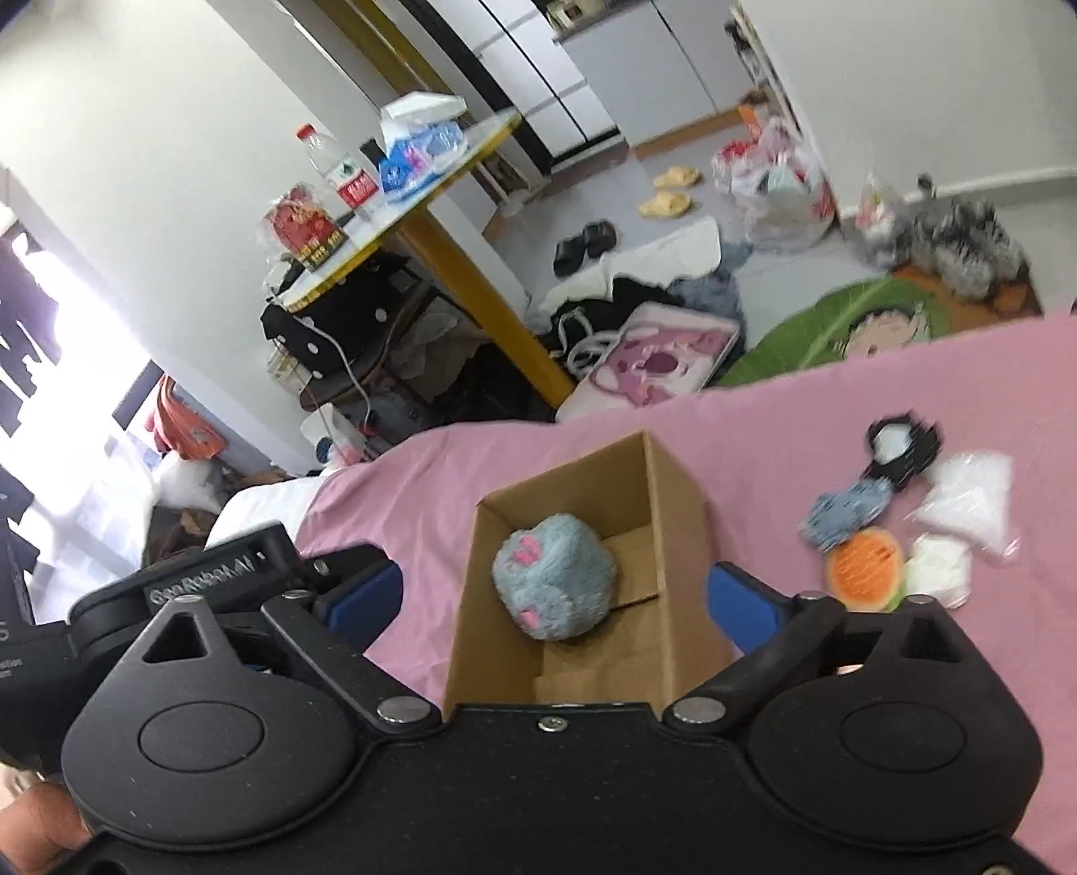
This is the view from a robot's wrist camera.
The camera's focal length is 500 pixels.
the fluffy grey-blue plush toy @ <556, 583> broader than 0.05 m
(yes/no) Yes.
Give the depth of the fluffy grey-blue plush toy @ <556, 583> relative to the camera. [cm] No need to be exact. ~32 cm.
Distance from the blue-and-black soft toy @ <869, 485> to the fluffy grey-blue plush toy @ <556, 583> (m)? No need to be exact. ~0.21 m.
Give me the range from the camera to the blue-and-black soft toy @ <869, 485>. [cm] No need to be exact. ~27 cm.
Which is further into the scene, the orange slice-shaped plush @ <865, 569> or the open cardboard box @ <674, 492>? The open cardboard box.
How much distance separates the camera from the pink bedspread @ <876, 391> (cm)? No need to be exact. ~32 cm.
